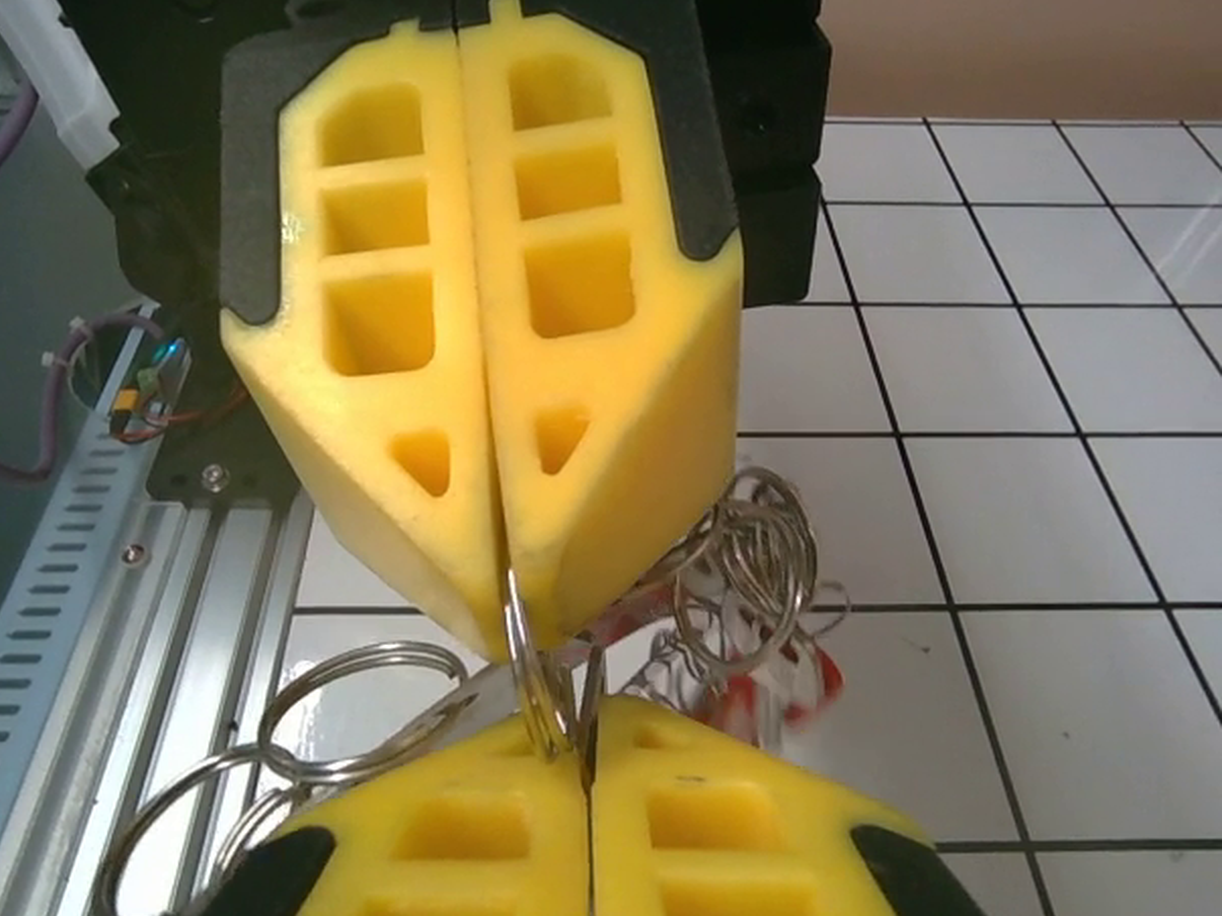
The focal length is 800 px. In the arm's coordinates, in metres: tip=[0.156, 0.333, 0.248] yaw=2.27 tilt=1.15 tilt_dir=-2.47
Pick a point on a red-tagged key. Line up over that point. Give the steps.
Red-tagged key: at (787, 681)
Going straight down, the gripper lands at: (590, 745)
Error right in the picture: about 0.098 m
Error up in the picture: about 0.106 m
Picture right, in the arm's axes = (cos(yaw), sin(yaw)) = (cos(2.27), sin(2.27)) = (-0.644, 0.765)
Picture up, in the arm's axes = (-sin(yaw), cos(yaw)) = (-0.765, -0.644)
Move = error right * picture right + error up * picture up = 0.098 * (-0.644, 0.765) + 0.106 * (-0.765, -0.644) = (-0.144, 0.007) m
New position = tip + move = (0.156, 0.333) + (-0.144, 0.007) = (0.012, 0.340) m
Distance to move = sqrt((-0.144)^2 + 0.007^2) = 0.144 m
Lined up before moving (within 0.02 m)? 0.144 >= 0.02, so no
